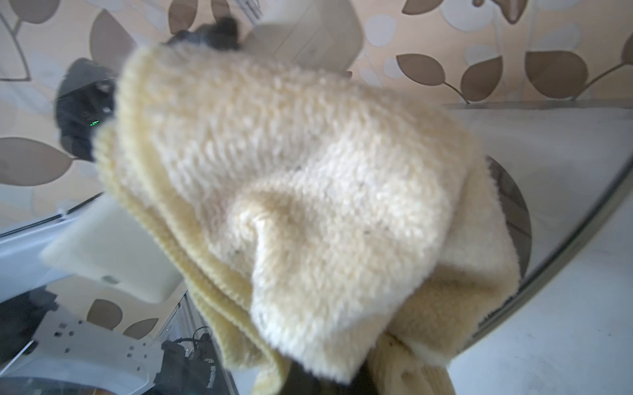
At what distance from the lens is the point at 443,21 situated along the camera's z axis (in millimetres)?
374

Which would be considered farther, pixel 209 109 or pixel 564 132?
pixel 564 132

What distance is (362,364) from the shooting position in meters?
0.066

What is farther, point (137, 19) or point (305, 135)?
point (137, 19)

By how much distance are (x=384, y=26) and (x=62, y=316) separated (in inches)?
26.37

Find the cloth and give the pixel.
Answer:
[309, 205]

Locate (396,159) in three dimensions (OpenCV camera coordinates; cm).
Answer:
(1.6, -0.7, 4.7)

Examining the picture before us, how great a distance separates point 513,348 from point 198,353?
1.992ft

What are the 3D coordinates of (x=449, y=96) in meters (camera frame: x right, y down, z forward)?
(0.282, -0.197, 0.481)

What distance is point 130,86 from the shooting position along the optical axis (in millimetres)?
45

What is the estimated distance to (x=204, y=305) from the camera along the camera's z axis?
75mm

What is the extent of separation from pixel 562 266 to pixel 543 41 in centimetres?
30.8

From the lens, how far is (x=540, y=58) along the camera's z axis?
1.149 ft

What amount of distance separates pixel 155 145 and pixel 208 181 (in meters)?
0.012

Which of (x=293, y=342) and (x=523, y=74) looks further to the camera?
(x=523, y=74)

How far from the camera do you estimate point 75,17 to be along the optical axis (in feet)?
1.533

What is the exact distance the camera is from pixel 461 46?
0.393 meters

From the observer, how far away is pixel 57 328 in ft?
0.955
